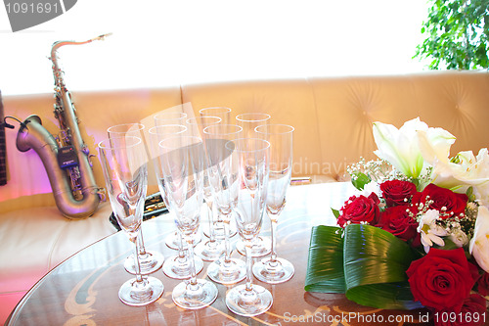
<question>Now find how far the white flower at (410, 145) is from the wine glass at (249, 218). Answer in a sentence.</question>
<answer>Between the wine glass at (249, 218) and the white flower at (410, 145), the distance is 30.3 cm.</answer>
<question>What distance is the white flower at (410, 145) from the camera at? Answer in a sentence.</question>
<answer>In this image, the depth of the white flower at (410, 145) is roughly 93.0 cm.</answer>
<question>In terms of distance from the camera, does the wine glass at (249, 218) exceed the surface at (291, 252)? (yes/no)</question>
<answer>no</answer>
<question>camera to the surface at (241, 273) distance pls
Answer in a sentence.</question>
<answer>The camera sees the surface at (241, 273) at a depth of 94.4 cm.</answer>
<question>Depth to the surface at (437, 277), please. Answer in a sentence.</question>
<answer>The surface at (437, 277) appears at a camera distance of 79.7 cm.</answer>
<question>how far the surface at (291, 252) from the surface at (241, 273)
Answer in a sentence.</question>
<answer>From the surface at (291, 252) to the surface at (241, 273) it is 12.4 cm.</answer>
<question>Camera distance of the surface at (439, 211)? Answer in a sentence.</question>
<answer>The distance from the camera to the surface at (439, 211) is 83.2 cm.</answer>
